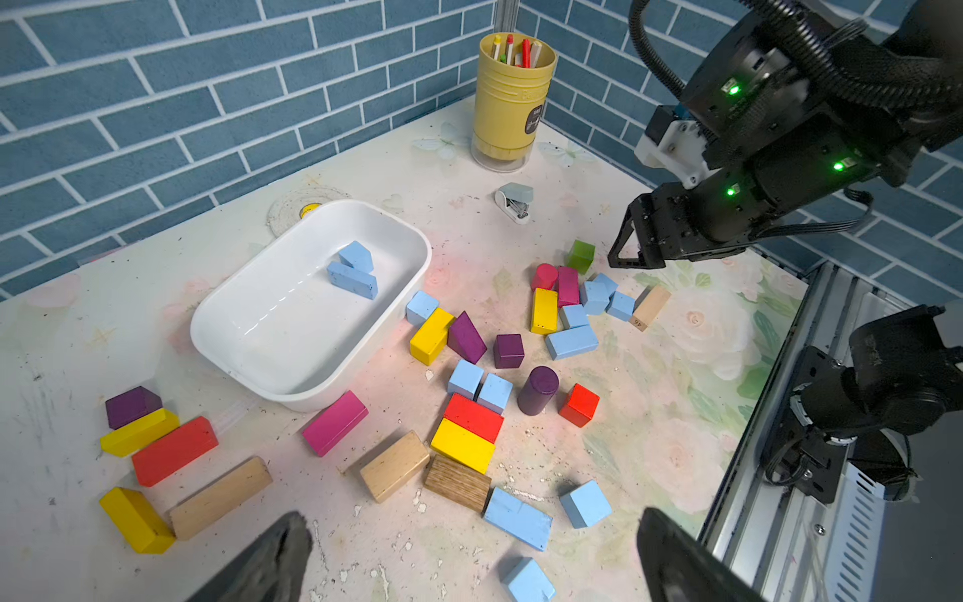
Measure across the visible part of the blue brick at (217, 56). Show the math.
Physical size ~ 20.3 cm
Opposite edges: (145, 74), (310, 35)
Size in the image = sqrt((310 - 145)**2 + (74 - 35)**2) = 170 px
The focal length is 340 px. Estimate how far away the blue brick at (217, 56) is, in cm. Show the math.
Distance = focal length * physical size / size in the image = 340 * 20.3 / 170 = 40.6 cm
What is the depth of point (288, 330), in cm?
39.6
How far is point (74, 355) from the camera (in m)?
0.360
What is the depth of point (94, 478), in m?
0.305
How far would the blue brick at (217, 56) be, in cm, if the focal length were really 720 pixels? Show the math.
Distance = focal length * physical size / size in the image = 720 * 20.3 / 170 = 86.0 cm
